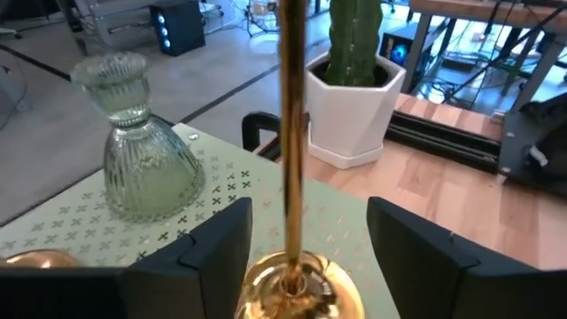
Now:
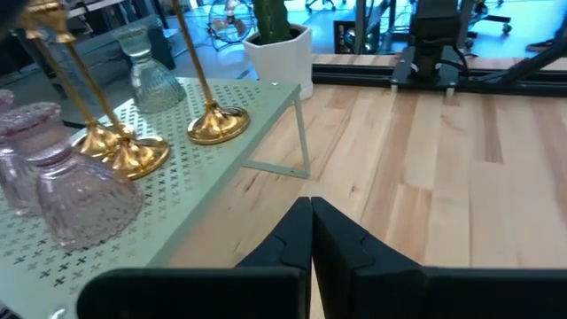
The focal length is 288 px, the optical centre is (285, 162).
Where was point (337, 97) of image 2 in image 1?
[413, 170]
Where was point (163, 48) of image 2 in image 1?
[196, 23]
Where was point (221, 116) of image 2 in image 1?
out of view
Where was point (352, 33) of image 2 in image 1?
[401, 50]
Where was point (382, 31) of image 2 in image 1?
[432, 54]
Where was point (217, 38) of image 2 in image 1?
[253, 23]
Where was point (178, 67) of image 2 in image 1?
[207, 46]
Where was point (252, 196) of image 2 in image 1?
out of view
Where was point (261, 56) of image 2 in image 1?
[328, 101]
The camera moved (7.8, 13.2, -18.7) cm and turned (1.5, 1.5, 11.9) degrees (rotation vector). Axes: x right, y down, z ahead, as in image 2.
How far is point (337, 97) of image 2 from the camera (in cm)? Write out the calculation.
Same point in image 1: (413, 170)
Lens distortion: small
Without the rotation = (413, 170) rotated by (-1.5, -1.5, -11.9) degrees = (404, 152)
Parallax in x = 404 - 337 = 67 px
Pixels from centre = 404 - 285 = 119 px
Depth = (focal length · move right - pixels from centre · move ahead) / parallax = (288 · 7.8 - 119 · (-18.7)) / 67 = (2246.4 - (-2225.3)) / 67 = 4471.7 / 67 = 66.7 cm
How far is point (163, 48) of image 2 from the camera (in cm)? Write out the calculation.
Same point in image 1: (196, 23)
Lens distortion: small
Without the rotation = (196, 23) rotated by (-1.5, -1.5, -11.9) degrees = (163, 53)
Parallax in y = 53 - 48 = 5 px, too small to triangulate
Estimated depth ≈ 366.9 cm
